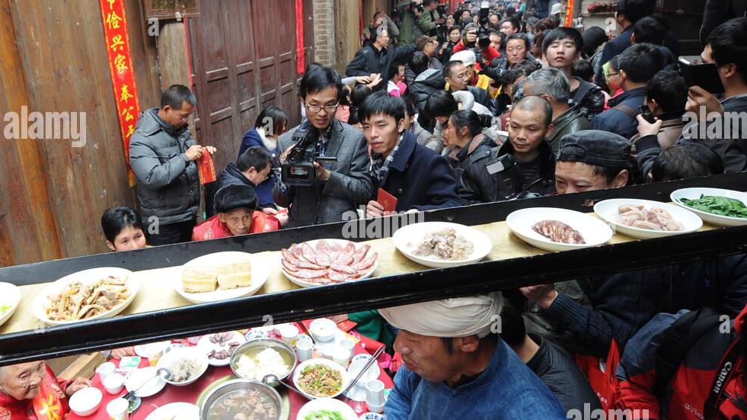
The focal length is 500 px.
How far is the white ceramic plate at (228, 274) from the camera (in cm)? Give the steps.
Opposite edges: (175, 284), (269, 268)
True size ≈ 34.6 cm
Apparent size = √((269 - 175)² + (284 - 268)²) = 95 px
Distance from the camera = focal length · true size / apparent size = 500 · 34.6 / 95 = 182.1 cm
